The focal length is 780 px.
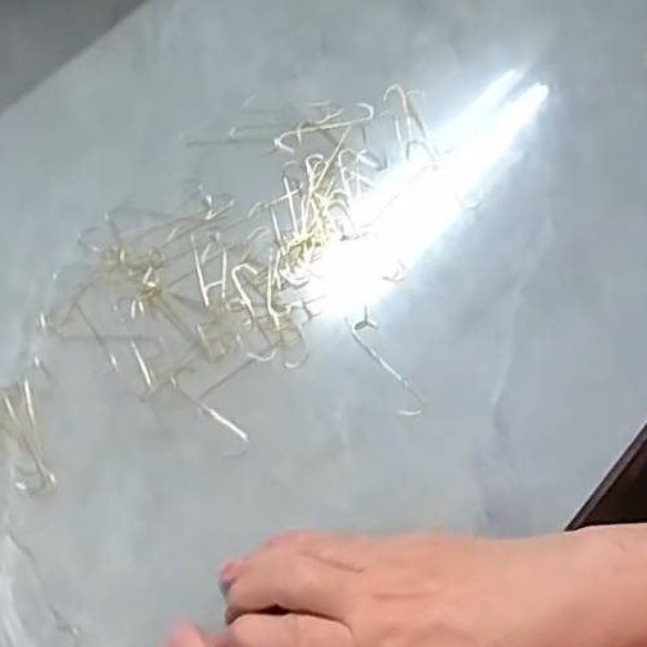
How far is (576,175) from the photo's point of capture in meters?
0.467

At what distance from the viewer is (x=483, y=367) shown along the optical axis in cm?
41.1

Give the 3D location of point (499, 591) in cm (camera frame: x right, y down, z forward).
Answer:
(7.0, 10.7, 30.7)

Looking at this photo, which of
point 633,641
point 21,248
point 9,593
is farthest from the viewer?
point 21,248

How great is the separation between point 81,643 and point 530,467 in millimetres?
230

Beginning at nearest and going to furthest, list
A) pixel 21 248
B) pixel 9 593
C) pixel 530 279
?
pixel 9 593
pixel 530 279
pixel 21 248

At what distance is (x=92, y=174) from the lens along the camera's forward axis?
0.503 m

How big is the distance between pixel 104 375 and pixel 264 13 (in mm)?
284

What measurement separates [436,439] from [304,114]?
0.236 metres

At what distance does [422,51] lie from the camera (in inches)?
20.84

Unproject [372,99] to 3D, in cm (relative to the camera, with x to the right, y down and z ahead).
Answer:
(3.2, -14.5, 50.7)

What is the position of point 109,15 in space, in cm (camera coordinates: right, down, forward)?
(-15.0, -21.7, 56.6)

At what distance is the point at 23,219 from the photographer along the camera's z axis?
49.4 cm

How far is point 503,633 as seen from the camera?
0.300 meters

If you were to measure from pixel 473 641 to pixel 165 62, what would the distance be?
1.378ft

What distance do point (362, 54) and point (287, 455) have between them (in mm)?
286

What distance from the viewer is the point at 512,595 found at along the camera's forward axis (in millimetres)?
305

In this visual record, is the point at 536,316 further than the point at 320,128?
No

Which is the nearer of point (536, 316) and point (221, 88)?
point (536, 316)

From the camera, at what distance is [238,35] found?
0.548 m

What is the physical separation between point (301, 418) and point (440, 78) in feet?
0.824

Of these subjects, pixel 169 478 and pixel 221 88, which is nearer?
pixel 169 478

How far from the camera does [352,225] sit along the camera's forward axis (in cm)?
46.2
